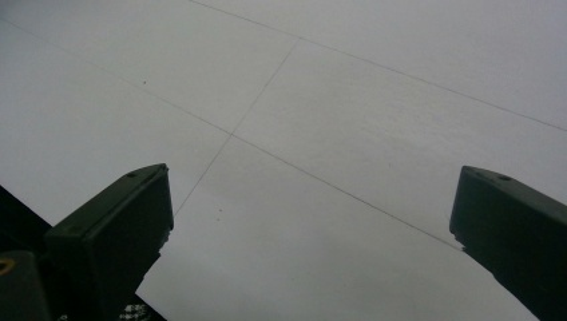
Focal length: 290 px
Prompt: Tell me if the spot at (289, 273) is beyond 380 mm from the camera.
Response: no

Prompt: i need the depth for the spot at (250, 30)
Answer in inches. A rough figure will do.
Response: 9

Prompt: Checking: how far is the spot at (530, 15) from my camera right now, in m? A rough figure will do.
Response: 0.20

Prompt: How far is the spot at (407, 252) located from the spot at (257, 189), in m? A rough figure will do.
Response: 0.09

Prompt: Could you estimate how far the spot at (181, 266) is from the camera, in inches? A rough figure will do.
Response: 7

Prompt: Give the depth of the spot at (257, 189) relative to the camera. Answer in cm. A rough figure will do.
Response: 18

